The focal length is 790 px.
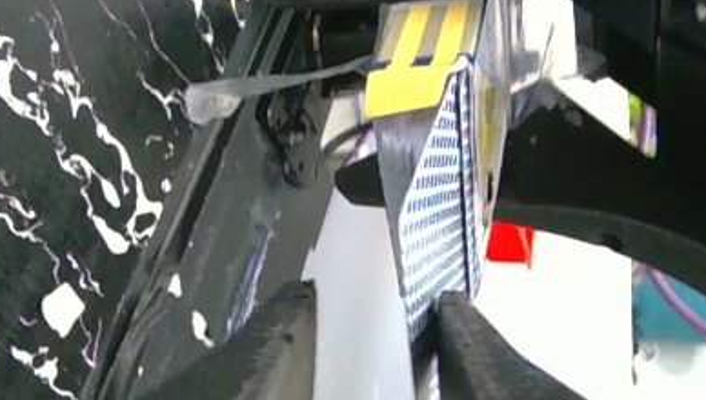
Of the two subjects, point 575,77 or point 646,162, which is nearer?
point 646,162

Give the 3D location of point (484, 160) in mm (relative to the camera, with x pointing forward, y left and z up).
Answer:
(186, -31, 9)

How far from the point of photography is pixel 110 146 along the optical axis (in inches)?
13.53

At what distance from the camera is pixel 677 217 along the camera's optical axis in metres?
0.201

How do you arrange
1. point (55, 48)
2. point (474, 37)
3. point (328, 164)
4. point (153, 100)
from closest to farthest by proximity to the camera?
point (474, 37) → point (55, 48) → point (153, 100) → point (328, 164)

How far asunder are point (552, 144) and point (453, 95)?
90 mm

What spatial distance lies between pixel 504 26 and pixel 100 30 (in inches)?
8.16

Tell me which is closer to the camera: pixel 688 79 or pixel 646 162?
pixel 688 79

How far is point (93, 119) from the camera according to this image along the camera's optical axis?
333 millimetres

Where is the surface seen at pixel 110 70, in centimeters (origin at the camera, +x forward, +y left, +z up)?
(34.5, 10.5, 5.6)

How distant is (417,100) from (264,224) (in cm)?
34.9

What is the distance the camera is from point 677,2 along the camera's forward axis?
190 mm

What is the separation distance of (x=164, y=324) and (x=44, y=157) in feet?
0.367

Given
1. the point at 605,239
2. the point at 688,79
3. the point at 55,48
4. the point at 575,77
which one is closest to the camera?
the point at 688,79

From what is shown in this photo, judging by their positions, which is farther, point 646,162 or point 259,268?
point 259,268

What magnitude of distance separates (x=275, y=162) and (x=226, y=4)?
0.103 meters

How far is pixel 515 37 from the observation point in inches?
8.13

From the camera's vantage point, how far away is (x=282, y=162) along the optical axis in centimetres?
50.2

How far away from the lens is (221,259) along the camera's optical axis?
17.09 inches

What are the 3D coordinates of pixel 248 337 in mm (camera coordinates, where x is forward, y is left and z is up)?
(113, 15, -20)

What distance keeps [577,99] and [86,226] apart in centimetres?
20.2

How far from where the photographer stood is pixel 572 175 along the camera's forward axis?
0.218 meters

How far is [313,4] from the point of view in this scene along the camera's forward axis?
18.7 centimetres
